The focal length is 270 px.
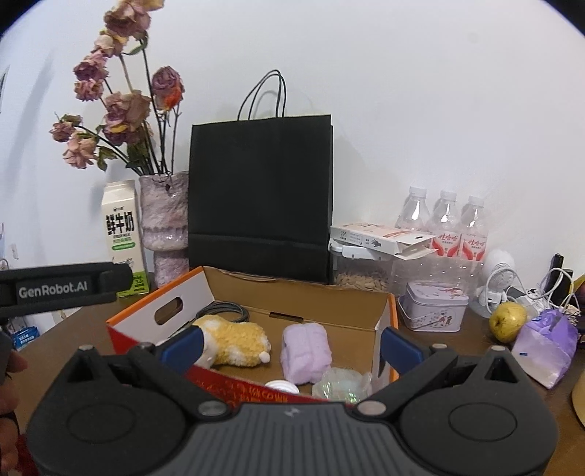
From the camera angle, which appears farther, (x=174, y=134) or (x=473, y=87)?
(x=174, y=134)

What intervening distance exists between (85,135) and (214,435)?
549 millimetres

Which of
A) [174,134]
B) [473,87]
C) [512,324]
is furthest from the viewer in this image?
[174,134]

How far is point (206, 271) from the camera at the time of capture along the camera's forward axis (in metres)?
0.467

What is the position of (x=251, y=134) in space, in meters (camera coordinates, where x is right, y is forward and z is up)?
(-0.066, 0.395, 0.205)

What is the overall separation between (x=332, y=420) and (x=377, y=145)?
0.499 m

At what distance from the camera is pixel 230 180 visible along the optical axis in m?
0.424

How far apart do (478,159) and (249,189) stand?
438 mm

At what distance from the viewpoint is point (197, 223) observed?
460 mm

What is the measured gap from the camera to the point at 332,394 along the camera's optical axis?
216 millimetres

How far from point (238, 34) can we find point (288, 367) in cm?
63.4

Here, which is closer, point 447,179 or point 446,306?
point 446,306

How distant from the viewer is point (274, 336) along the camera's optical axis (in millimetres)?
395

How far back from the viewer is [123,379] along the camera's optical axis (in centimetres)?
7.1

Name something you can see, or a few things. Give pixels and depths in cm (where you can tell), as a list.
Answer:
- lilac plastic pouch [544,344]
- yellow-green pear [508,322]: 32.4 cm
- pale printed tin [434,305]: 38.7 cm
- plain white wall [420,109]: 41.1 cm

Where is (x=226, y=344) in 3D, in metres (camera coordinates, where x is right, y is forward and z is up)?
(-0.077, 0.298, -0.092)

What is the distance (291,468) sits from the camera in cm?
3.9

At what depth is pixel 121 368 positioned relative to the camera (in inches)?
2.79
